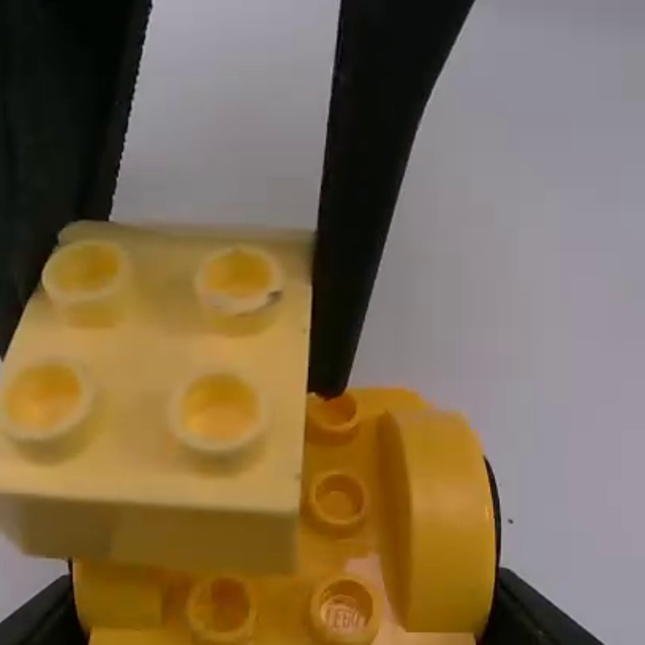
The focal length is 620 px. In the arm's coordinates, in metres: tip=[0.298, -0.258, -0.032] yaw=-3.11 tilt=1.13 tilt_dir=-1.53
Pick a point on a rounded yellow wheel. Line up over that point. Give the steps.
Rounded yellow wheel: pixel (445, 524)
Spot straight below the gripper: (283, 609)
Gap right in the picture ≈ 0.021 m
Gap up in the picture ≈ 0.003 m
Picture right, in the arm's axes = (cos(yaw), sin(yaw)) = (cos(-3.11), sin(-3.11)) = (-1.000, -0.032)
Picture up, in the arm's axes = (-sin(yaw), cos(yaw)) = (0.032, -1.000)
Move = gap right × picture right + gap up × picture up = 0.021 × (-1.000, -0.032) + 0.003 × (0.032, -1.000) = (-0.021, -0.004) m
New position = tip + move = (0.298, -0.258) + (-0.021, -0.004) = (0.277, -0.262) m
Distance to move = √((-0.021)² + (-0.004)²) = 0.021 m
Lined up to begin with (within 0.02 m)? 0.021 ≥ 0.02, so no
